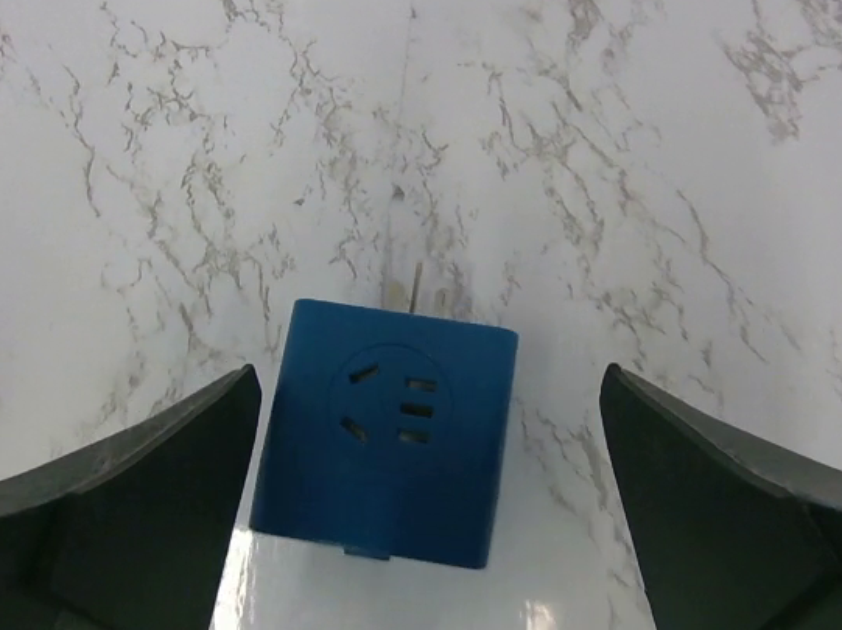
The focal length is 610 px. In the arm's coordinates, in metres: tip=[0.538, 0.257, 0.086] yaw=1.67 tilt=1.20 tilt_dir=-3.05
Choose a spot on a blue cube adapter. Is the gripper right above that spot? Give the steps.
Blue cube adapter: at (385, 431)
Spot straight below the gripper: (428, 388)
Offset right in the image ≈ -0.010 m
Offset up in the image ≈ -0.011 m
Image right, in the arm's axes = (cos(yaw), sin(yaw)) = (cos(1.67), sin(1.67)) = (-0.099, 0.995)
Image up, in the arm's axes = (-sin(yaw), cos(yaw)) = (-0.995, -0.099)
Move = offset right · image right + offset up · image up = -0.010 · (-0.099, 0.995) + (-0.011) · (-0.995, -0.099) = (0.012, -0.009) m
Target = tip + move = (0.538, 0.257) + (0.012, -0.009) = (0.550, 0.248) m
Length of the move = √(0.012² + (-0.009)²) = 0.015 m
Lined up (within 0.02 m)? 0.015 < 0.02, so yes
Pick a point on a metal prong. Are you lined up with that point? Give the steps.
Metal prong: at (414, 290)
Spot straight below the gripper: (428, 388)
Offset right in the image ≈ -0.004 m
Offset up in the image ≈ 0.047 m
Image right, in the arm's axes = (cos(yaw), sin(yaw)) = (cos(1.67), sin(1.67)) = (-0.099, 0.995)
Image up, in the arm's axes = (-sin(yaw), cos(yaw)) = (-0.995, -0.099)
Move = offset right · image right + offset up · image up = -0.004 · (-0.099, 0.995) + 0.047 · (-0.995, -0.099) = (-0.046, -0.009) m
Target = tip + move = (0.538, 0.257) + (-0.046, -0.009) = (0.492, 0.248) m
Length of the move = √((-0.046)² + (-0.009)²) = 0.047 m
Lined up (within 0.02 m)? 0.047 ≥ 0.02, so no
